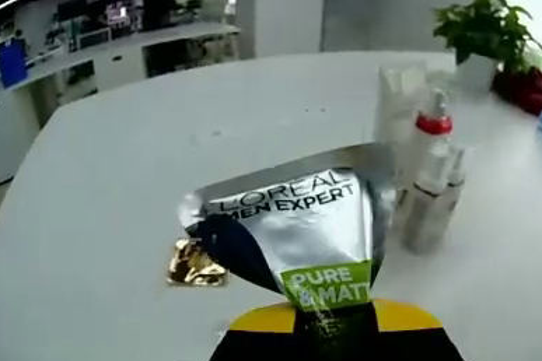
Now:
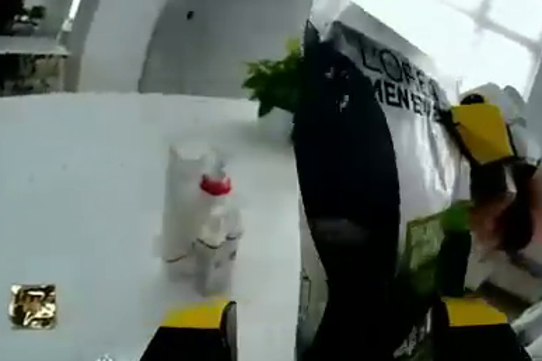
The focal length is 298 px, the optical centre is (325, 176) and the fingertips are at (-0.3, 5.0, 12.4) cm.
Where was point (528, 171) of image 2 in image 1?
out of view
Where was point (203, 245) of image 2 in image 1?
[422, 192]
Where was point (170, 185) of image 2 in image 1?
[380, 123]
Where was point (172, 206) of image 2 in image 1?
[384, 147]
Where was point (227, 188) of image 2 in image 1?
[448, 127]
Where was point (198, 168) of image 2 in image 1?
[412, 103]
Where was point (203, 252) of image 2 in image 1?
[421, 200]
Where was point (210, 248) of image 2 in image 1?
[430, 195]
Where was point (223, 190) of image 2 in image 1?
[443, 130]
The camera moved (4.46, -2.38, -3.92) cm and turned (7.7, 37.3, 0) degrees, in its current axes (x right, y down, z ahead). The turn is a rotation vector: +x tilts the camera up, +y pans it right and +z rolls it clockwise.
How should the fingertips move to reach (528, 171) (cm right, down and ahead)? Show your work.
Match in image 1: out of view, so can't triangulate
Depth by eye: about 20.8 cm
Right of the camera: about 17.1 cm
Down from the camera: about -0.5 cm
From the fingertips = (right, down, depth) - fingertips = (17.1, -0.5, 20.8) - (-0.3, 5.0, 12.4) = (17.4, -5.5, 8.4) cm
Would the fingertips close on that exact spot? no
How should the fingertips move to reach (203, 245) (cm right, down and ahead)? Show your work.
Match in image 1: (422, 192)
Lens distortion: too large to triangulate
Depth by eye: about 30.4 cm
Right of the camera: about -13.6 cm
Down from the camera: about 7.6 cm
From the fingertips = (right, down, depth) - fingertips = (-13.6, 7.6, 30.4) - (-0.3, 5.0, 12.4) = (-13.3, 2.6, 18.0) cm
Would the fingertips close on that exact spot? no
